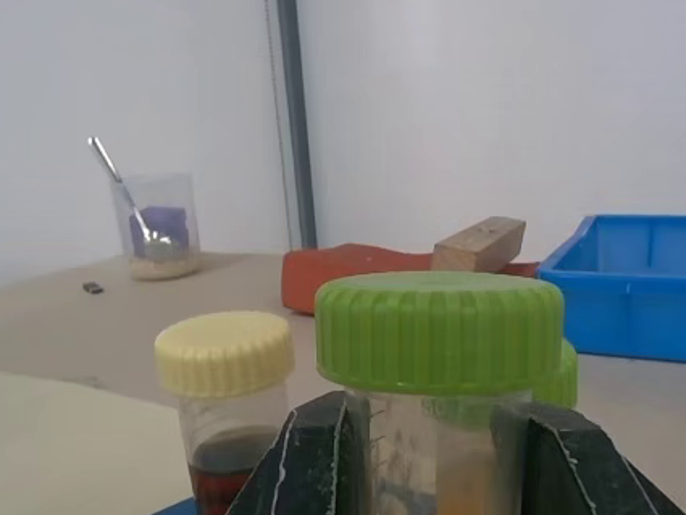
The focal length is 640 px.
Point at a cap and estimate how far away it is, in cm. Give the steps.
Pixel: (215, 354)
Edges: (156, 363), (292, 346)
Size in pixels = sqrt((292 - 156)**2 + (363 - 346)**2) = 137 px
Actual size ~ 3.2 cm
Distance = focal length * actual size / size in pixels = 640 * 3.2 / 137 = 14.9 cm
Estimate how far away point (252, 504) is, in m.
0.070
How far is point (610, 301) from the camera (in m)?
0.410
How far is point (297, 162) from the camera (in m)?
1.018
